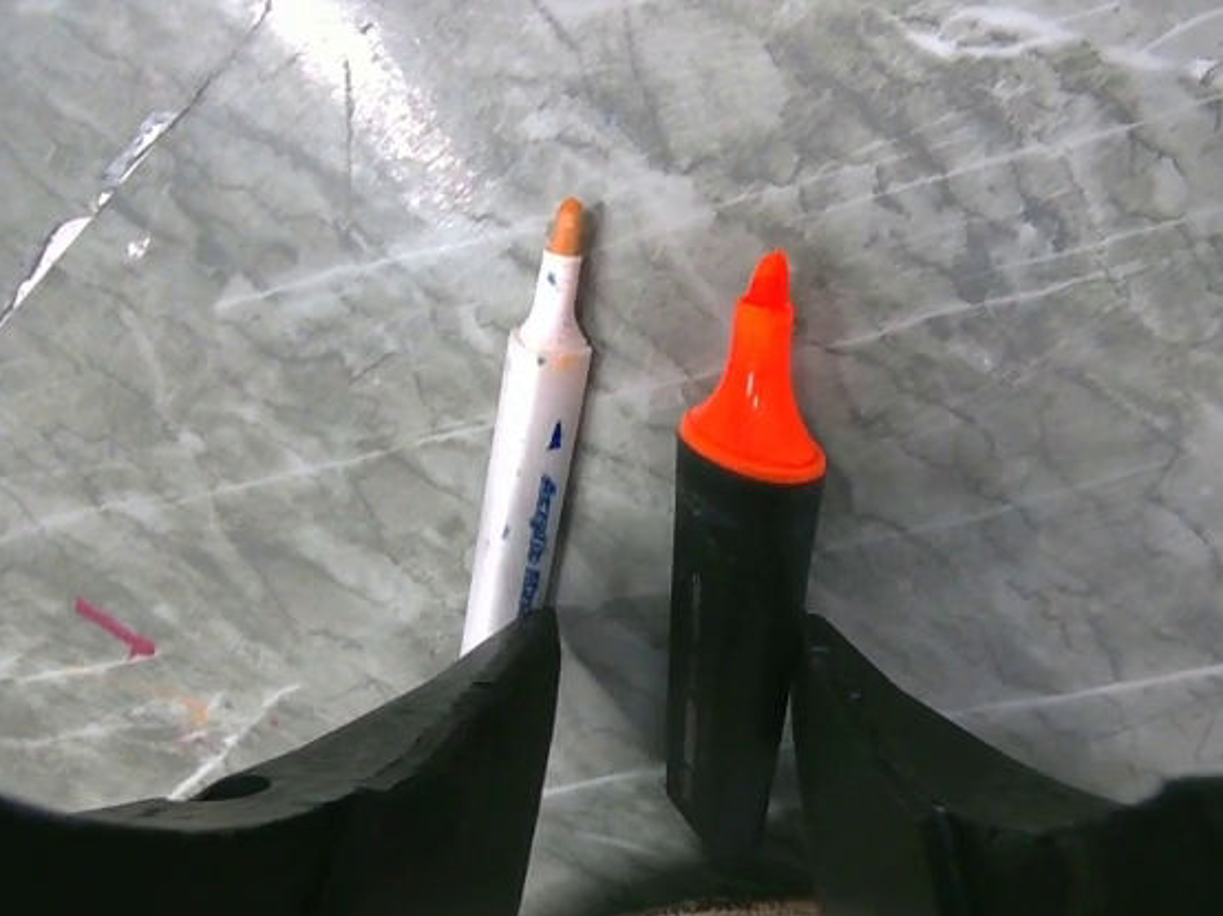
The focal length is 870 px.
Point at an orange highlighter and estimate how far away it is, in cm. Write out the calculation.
Position in the image: (751, 469)
Opposite edges: (675, 551), (809, 557)
Apparent size = √((809 - 675)² + (557 - 551)²) = 134 px
Actual size ≈ 2.0 cm
Distance from the camera = focal length × actual size / apparent size = 870 × 2.0 / 134 = 13.0 cm
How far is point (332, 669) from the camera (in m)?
0.165
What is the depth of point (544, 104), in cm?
12.0
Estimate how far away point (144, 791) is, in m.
0.183
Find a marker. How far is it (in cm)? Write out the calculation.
Position in the image: (548, 354)
Opposite edges: (495, 422), (576, 435)
Apparent size = √((576 - 495)² + (435 - 422)²) = 82 px
Actual size ≈ 1.2 cm
Distance from the camera = focal length × actual size / apparent size = 870 × 1.2 / 82 = 12.7 cm
